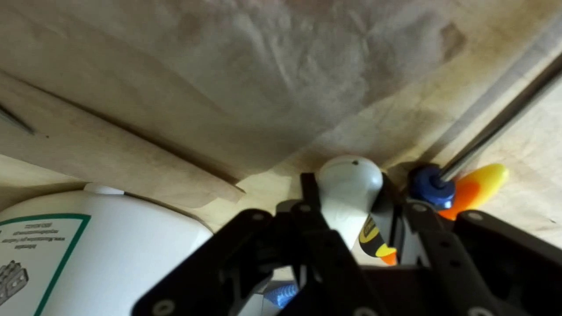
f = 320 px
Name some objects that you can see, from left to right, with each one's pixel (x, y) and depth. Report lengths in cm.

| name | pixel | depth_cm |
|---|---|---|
| blue plastic object | [425, 184] | 15.7 |
| yellow orange handle tool | [474, 189] | 15.9 |

